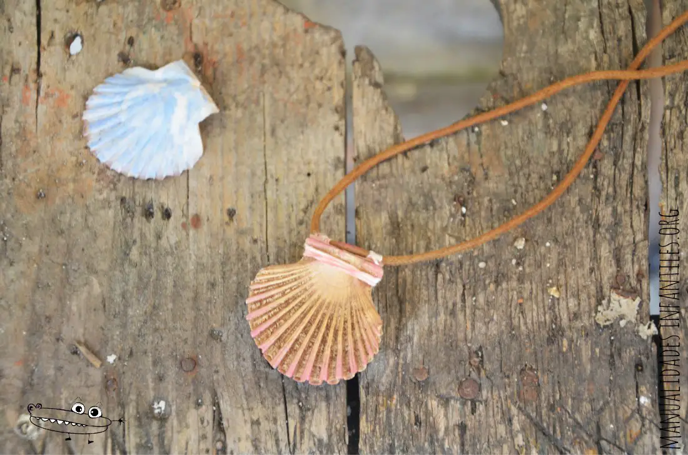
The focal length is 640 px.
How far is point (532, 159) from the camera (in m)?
0.212
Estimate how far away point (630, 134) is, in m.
0.211
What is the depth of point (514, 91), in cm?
21.3
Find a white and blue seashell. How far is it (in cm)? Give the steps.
Position in the image: (148, 120)
Edge pixels: (87, 139), (212, 101)
Size in pixels = √((212 - 87)² + (139 - 101)²) = 131 px
Actual size ≈ 4.3 cm
Depth = focal length · actual size / size in pixels = 640 · 4.3 / 131 = 21.0 cm
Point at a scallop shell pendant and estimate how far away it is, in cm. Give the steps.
Position in the image: (318, 314)
Edge pixels: (293, 378), (343, 250)
Size in pixels = √((343 - 293)² + (378 - 250)²) = 137 px
Actual size ≈ 4.3 cm
Depth = focal length · actual size / size in pixels = 640 · 4.3 / 137 = 20.1 cm
